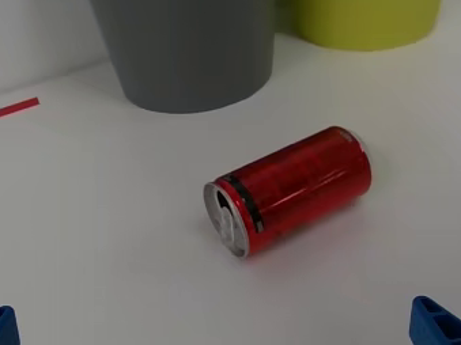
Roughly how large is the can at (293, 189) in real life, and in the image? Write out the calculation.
Physical size ≈ 10.8 cm
Edge pixels: (214, 226), (366, 156)
Size in pixels = √((366 - 214)² + (226 - 156)²) = 167 px
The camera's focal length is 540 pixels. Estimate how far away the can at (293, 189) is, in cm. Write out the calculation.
Depth = focal length × physical size / size in pixels = 540 × 10.8 / 167 = 34.9 cm
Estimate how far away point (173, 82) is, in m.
0.472
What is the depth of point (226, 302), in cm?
31.4
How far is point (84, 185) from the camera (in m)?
0.426
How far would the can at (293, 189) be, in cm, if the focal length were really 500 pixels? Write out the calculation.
Depth = focal length × physical size / size in pixels = 500 × 10.8 / 167 = 32.3 cm
